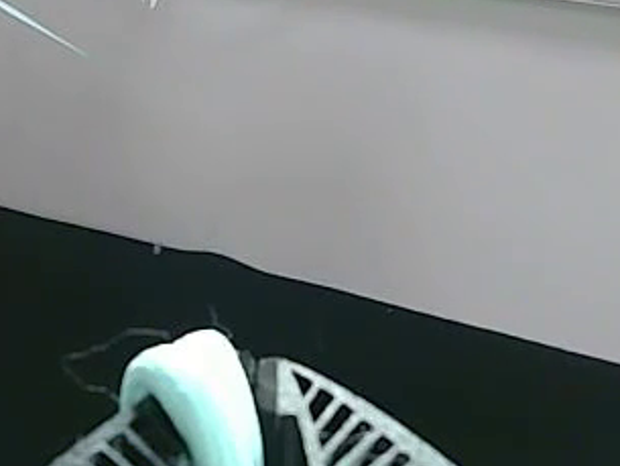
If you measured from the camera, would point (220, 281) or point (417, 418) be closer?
point (417, 418)
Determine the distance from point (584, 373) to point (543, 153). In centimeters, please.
16.7
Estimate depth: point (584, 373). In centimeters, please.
57.5
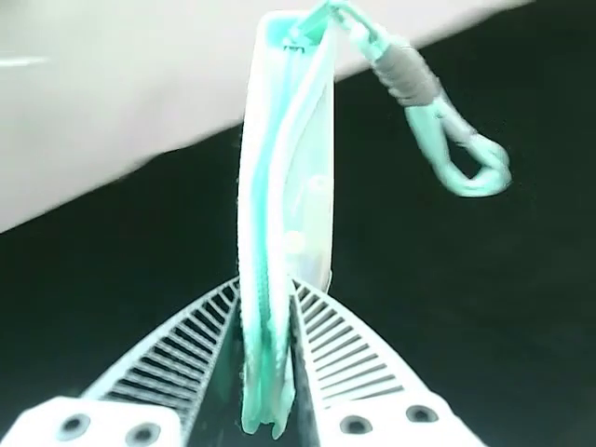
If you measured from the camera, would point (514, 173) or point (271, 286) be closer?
point (271, 286)
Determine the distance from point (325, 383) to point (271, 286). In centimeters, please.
4.1
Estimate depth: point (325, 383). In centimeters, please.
8.8
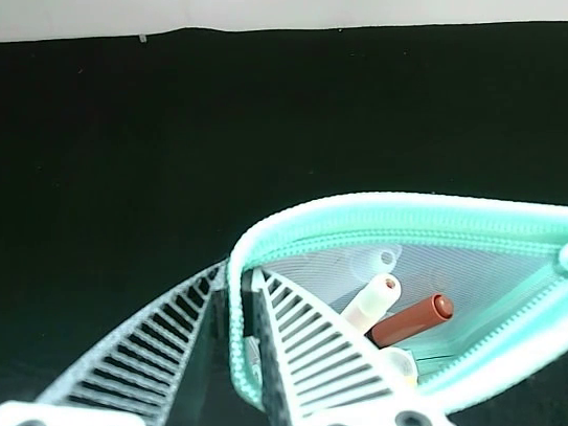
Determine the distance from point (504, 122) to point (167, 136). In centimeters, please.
23.1
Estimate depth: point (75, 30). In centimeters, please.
35.0
